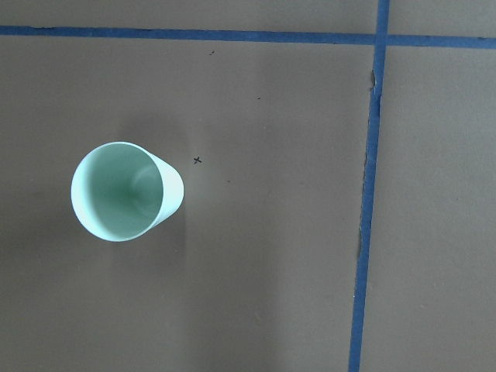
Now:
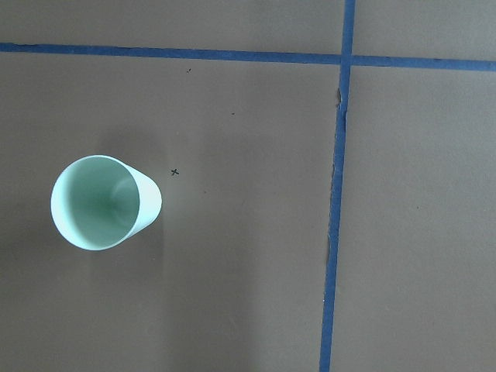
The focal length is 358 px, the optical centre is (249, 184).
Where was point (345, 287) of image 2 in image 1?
[377, 283]
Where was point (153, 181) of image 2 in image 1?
[175, 170]
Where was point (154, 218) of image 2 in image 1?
[176, 209]
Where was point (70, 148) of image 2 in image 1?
[90, 135]
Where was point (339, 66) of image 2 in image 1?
[373, 46]
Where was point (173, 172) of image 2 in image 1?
[196, 160]
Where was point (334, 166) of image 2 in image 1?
[367, 154]
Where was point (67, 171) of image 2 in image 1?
[88, 158]
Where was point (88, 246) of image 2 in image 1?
[110, 237]
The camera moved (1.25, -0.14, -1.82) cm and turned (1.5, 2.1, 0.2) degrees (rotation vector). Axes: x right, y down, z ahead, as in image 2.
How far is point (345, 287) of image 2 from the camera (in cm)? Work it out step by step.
Match in image 1: (377, 283)
Lens distortion: small
Without the rotation = (377, 283) rotated by (-1.5, -2.1, -0.2) degrees = (364, 291)
Shift in x = 364 - 345 = 19 px
Pixels from centre = 364 - 249 = 115 px
Depth = (focal length * move right - pixels from centre * move ahead) / shift = (358 * 1.25 - 115 * (-1.82)) / 19 = (447.5 - (-209.3)) / 19 = 656.8 / 19 = 34.6 cm
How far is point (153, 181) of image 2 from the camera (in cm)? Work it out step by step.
Match in image 1: (175, 170)
Lens distortion: small
Without the rotation = (175, 170) rotated by (-1.5, -2.1, -0.2) degrees = (161, 180)
Shift in x = 161 - 153 = 8 px, too small to triangulate
Depth by eye: about 37.0 cm
